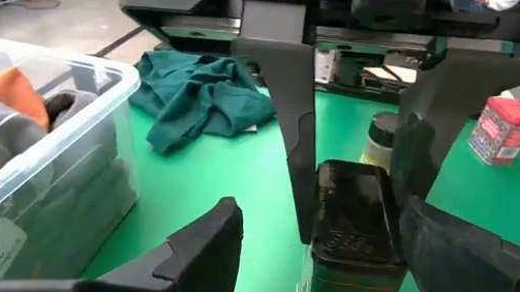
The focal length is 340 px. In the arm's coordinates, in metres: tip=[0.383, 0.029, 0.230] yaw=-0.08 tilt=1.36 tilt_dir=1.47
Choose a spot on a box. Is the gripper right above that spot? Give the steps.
Box: at (354, 221)
Spot straight below the gripper: (317, 227)
Gap right in the image ~ 0.013 m
Gap up in the image ~ 0.003 m
Image right, in the arm's axes = (cos(yaw), sin(yaw)) = (cos(-0.08), sin(-0.08)) = (0.997, -0.080)
Image up, in the arm's axes = (-sin(yaw), cos(yaw)) = (0.080, 0.997)
Move = gap right * image right + gap up * image up = 0.013 * (0.997, -0.080) + 0.003 * (0.080, 0.997) = (0.013, 0.002) m
Goal = tip + move = (0.383, 0.029) + (0.013, 0.002) = (0.396, 0.031) m
Length of the move = sqrt(0.013**2 + 0.002**2) = 0.013 m
Lined up (within 0.02 m)? 0.013 < 0.02, so yes
